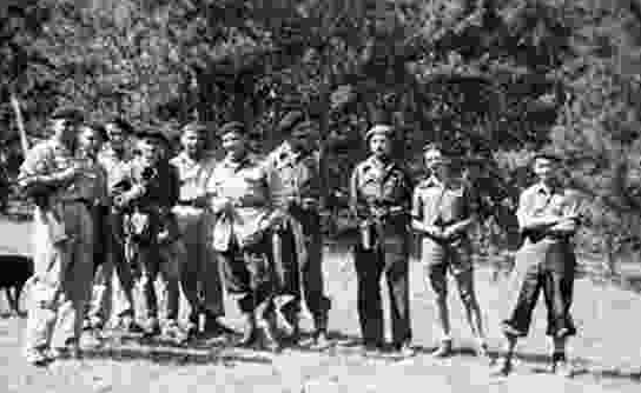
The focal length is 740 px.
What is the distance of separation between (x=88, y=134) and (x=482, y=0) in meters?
23.5

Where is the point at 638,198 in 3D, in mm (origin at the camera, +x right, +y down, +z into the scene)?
(10156, 59, 23942)

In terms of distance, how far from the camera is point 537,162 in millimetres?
7310

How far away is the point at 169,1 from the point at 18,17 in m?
7.07

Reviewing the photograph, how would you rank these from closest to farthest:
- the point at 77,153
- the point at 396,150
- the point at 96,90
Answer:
the point at 77,153
the point at 96,90
the point at 396,150

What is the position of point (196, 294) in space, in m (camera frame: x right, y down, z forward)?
(-1.40, 1.10, 8.25)

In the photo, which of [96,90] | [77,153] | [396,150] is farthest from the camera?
[396,150]

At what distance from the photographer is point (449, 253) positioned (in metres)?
7.89

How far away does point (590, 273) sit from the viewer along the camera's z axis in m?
26.7

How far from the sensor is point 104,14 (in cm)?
2162

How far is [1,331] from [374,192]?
4419mm

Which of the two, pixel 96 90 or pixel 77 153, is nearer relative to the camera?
pixel 77 153

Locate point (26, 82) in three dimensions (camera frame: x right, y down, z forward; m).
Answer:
(-10.57, -4.09, 26.34)

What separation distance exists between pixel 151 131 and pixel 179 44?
1415 cm

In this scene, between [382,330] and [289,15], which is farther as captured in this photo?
[289,15]

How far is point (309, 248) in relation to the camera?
8.20m

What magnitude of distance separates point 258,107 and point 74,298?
17831mm

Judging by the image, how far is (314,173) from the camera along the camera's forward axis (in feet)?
26.6

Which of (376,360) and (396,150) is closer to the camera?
(376,360)

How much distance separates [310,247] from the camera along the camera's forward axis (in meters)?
8.21

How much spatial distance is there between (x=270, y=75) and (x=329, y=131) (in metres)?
3.09

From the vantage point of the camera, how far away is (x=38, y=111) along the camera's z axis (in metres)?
27.1

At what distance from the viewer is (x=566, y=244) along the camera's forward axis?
7.28 meters
